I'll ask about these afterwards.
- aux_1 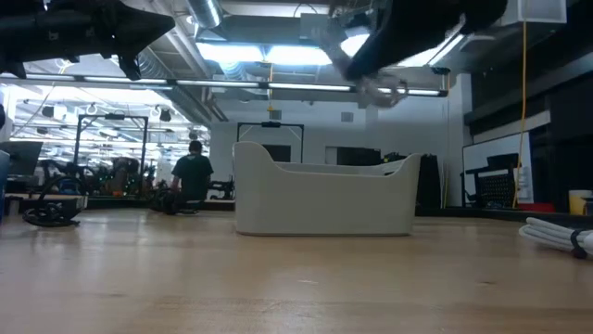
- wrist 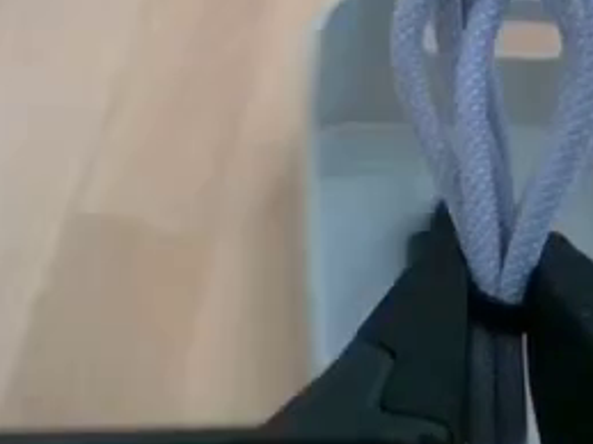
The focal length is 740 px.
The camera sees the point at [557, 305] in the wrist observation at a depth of 8.3 cm.
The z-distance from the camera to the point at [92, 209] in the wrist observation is 25.9 cm.
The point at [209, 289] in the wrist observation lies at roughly 25.4 cm from the camera.
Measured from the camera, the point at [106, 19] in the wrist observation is 28.5 cm away.
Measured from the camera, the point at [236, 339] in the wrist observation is 25.0 cm away.
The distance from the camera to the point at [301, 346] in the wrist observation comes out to 25.3 cm.
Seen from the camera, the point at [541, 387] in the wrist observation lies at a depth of 9.1 cm.
